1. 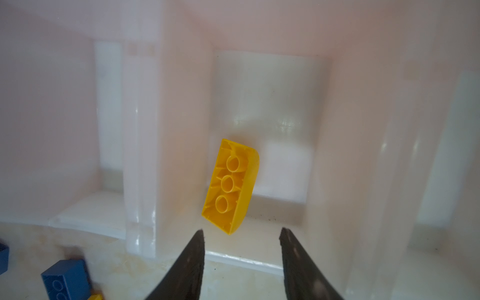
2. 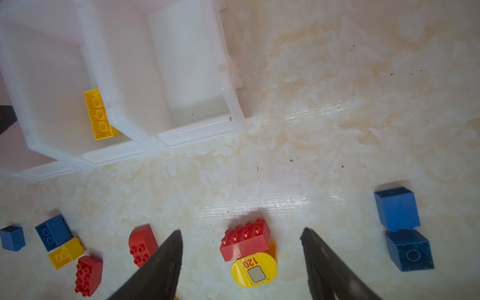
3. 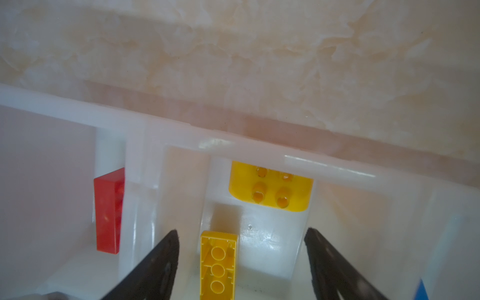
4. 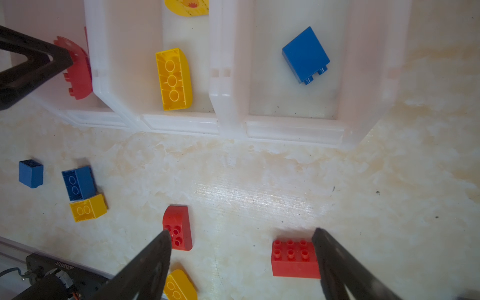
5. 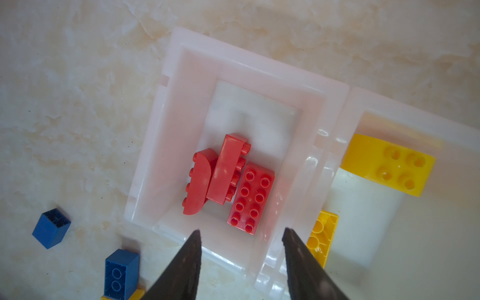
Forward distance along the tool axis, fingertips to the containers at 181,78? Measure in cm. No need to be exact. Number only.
7
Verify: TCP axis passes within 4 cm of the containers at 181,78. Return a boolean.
False
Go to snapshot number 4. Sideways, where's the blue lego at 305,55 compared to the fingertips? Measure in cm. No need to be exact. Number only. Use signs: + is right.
7
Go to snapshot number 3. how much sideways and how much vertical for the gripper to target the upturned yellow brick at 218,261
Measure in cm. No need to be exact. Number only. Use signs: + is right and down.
[-2, 7]
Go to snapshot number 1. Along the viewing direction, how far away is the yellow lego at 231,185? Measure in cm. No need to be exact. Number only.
14
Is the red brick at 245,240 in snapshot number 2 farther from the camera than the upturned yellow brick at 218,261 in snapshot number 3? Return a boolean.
True
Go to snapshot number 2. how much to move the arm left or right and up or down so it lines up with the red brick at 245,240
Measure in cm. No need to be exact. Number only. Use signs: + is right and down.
[1, 11]
